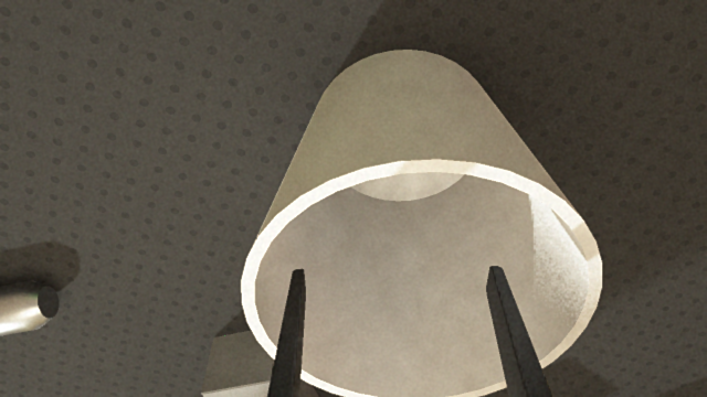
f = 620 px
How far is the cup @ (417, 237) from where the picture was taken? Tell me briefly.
8.1 inches, roughly.
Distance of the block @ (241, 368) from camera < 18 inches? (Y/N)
Y
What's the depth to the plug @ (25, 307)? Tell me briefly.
That's 9.3 inches.
